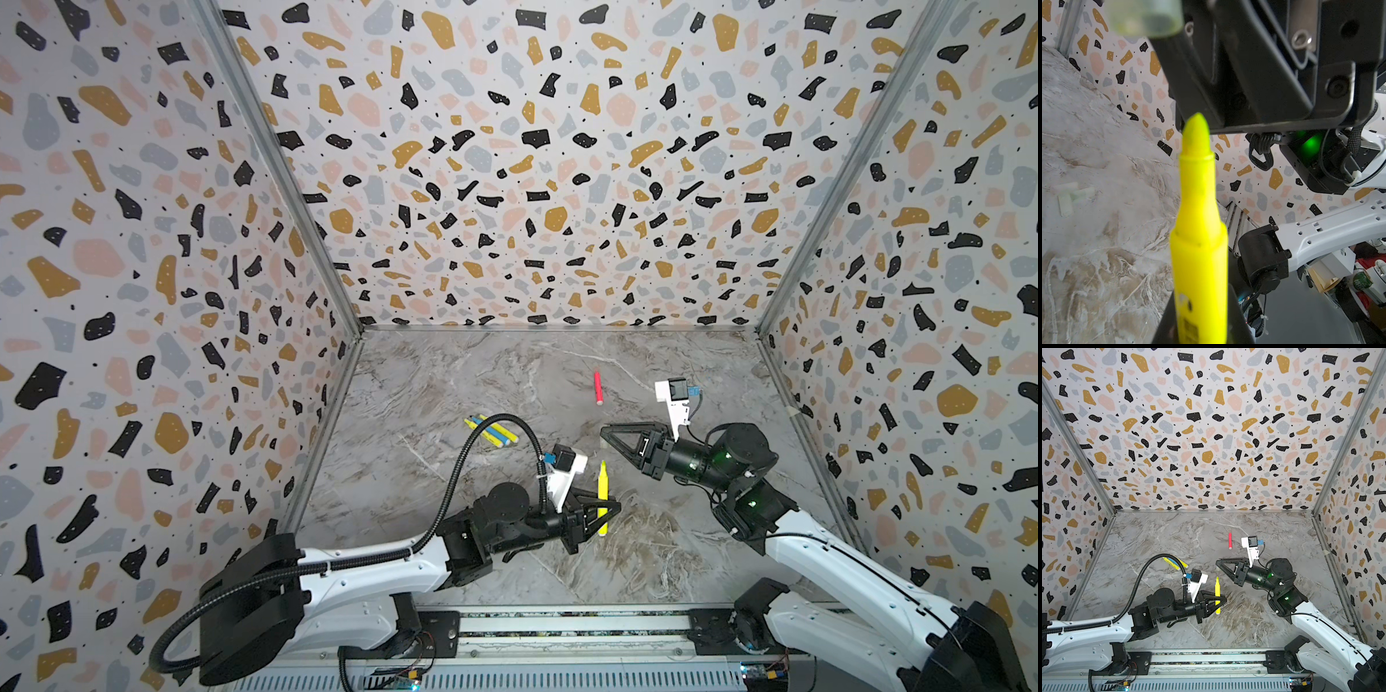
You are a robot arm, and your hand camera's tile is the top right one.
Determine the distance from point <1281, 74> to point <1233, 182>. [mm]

620 millimetres.

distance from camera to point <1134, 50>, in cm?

62.6 centimetres.

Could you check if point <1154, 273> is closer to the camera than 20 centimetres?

No.

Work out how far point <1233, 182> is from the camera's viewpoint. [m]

0.683 metres.

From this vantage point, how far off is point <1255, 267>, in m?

0.326 metres.

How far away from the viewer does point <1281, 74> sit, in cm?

6.8 centimetres.

